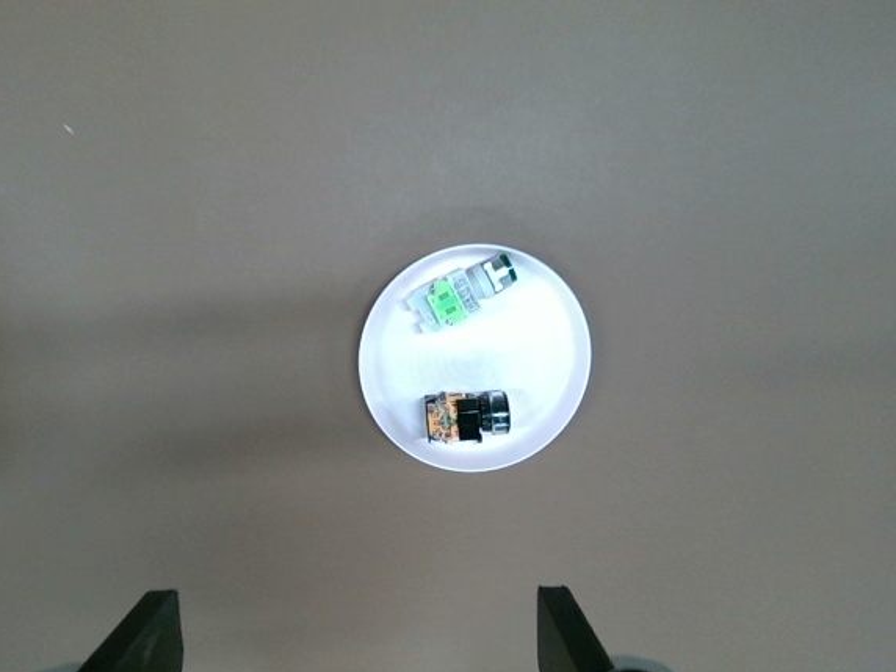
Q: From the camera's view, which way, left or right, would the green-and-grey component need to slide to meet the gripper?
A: left
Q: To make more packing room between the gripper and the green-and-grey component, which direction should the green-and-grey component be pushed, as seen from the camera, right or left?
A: right
